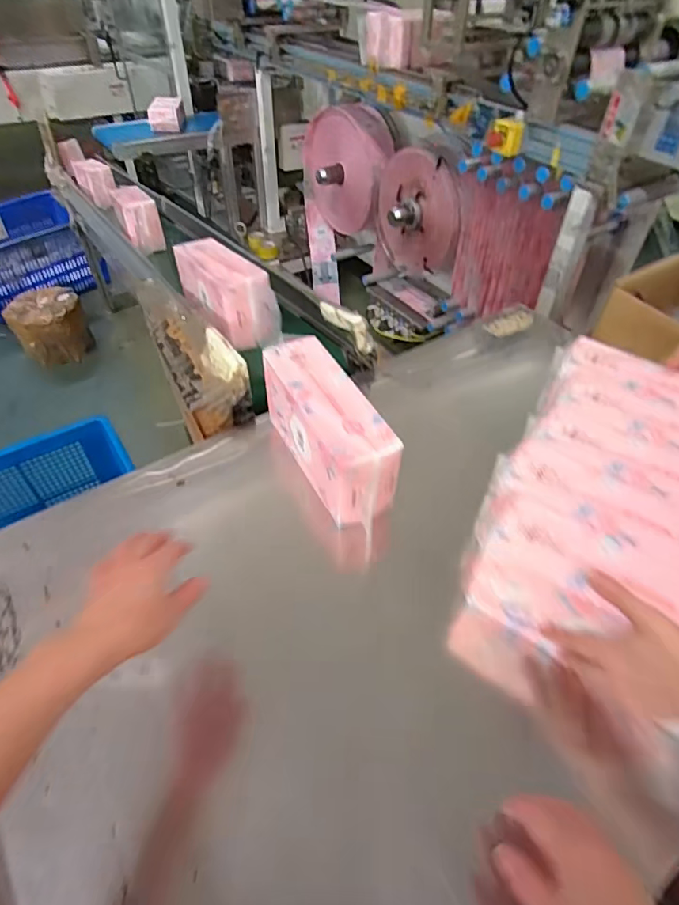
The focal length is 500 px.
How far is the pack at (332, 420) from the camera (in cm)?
70.8
